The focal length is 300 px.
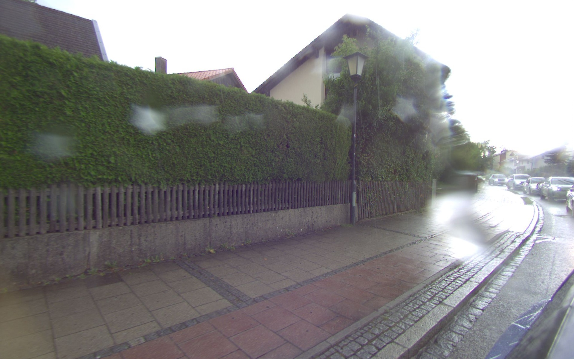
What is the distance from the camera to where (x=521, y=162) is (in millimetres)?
68593

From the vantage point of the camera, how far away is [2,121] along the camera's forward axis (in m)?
3.13

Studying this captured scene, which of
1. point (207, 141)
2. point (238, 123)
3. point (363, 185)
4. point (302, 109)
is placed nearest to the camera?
point (207, 141)

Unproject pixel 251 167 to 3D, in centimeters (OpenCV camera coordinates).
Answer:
(-56, -16, 533)

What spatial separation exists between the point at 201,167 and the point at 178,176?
0.41 meters

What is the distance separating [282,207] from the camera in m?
6.00

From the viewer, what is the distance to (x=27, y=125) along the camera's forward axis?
326cm

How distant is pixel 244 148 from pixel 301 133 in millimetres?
1450

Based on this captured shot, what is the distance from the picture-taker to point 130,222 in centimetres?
402

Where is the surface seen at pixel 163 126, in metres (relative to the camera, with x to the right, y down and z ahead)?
(-1.72, -0.68, 4.26)

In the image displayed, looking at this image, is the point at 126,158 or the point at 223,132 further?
the point at 223,132

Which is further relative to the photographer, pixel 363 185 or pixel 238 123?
pixel 363 185

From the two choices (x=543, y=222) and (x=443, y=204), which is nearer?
(x=543, y=222)

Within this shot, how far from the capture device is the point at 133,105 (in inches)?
158

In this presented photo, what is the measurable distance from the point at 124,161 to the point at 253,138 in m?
2.16

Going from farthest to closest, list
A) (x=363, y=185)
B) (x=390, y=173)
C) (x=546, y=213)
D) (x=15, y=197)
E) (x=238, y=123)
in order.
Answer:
1. (x=546, y=213)
2. (x=390, y=173)
3. (x=363, y=185)
4. (x=238, y=123)
5. (x=15, y=197)

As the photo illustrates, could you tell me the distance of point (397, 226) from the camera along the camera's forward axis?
7381mm

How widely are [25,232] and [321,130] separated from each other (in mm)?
5142

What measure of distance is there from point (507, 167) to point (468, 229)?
80.7 m

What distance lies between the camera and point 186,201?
15.0ft

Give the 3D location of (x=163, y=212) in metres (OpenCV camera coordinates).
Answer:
(-1.73, 0.51, 4.31)

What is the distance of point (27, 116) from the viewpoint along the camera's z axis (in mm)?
3268

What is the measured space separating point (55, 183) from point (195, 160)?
5.76 feet
